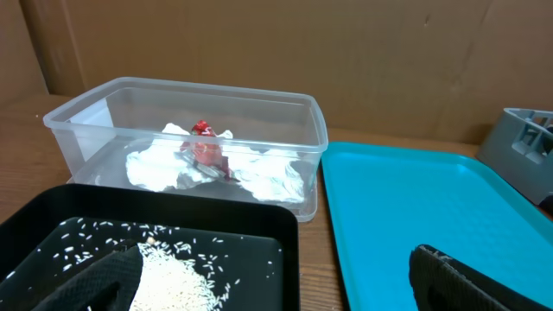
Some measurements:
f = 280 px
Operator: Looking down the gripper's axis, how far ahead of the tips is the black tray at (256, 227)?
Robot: The black tray at (256, 227): 6.9 in.
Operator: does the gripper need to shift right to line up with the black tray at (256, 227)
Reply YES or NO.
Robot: NO
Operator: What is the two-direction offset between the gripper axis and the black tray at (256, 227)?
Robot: The gripper should go 0.9 in to the left and 5.4 in down.
